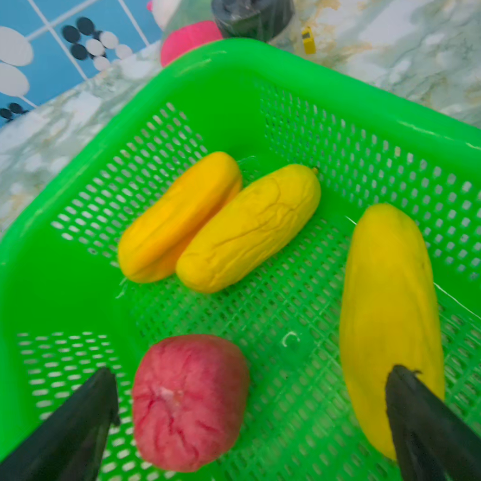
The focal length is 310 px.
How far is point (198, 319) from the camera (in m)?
0.245
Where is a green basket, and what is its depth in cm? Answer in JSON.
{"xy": [406, 137], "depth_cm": 16.1}
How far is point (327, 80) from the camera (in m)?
0.186
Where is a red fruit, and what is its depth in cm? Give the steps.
Pixel: (189, 403)
Edges: (131, 395), (244, 410)
Size in the image = sqrt((244 - 131)^2 + (410 - 395)^2) = 114 px
Physical size ≈ 6.4 cm
Depth = focal length * physical size / size in the image = 310 * 6.4 / 114 = 17.4 cm
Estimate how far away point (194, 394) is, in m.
0.162
